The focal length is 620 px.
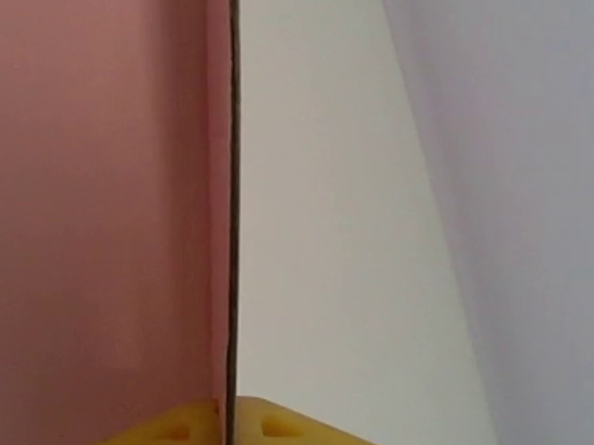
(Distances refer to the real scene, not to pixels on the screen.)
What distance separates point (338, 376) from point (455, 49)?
331 millimetres

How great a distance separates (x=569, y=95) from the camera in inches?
20.44

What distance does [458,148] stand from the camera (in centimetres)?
57.5

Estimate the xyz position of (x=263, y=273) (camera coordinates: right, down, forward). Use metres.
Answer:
(-0.016, 0.024, 0.294)

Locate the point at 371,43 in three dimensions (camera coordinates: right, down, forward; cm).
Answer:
(5.5, -13.3, 46.4)

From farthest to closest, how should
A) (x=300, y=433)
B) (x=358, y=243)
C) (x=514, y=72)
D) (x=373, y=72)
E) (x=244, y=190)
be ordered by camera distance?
(x=514, y=72) → (x=373, y=72) → (x=358, y=243) → (x=244, y=190) → (x=300, y=433)

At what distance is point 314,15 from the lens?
0.387 meters

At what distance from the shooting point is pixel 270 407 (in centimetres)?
9.0

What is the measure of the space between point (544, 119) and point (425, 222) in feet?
0.456

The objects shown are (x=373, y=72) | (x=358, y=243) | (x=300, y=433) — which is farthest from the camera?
(x=373, y=72)

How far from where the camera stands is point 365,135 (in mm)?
425

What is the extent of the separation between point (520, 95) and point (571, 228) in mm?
120

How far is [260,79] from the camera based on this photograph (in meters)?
0.319

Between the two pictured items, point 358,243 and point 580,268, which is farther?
point 580,268

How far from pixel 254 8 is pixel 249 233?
0.407 ft

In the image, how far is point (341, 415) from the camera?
1.112ft

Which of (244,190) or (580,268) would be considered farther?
(580,268)

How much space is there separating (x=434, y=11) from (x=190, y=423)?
20.74 inches

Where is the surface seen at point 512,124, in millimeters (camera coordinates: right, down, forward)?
(181, -84, 547)

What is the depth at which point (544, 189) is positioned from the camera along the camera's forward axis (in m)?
0.552

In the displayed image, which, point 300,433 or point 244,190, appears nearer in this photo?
point 300,433

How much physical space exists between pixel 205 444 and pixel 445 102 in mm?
528

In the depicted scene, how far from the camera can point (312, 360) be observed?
0.321 meters
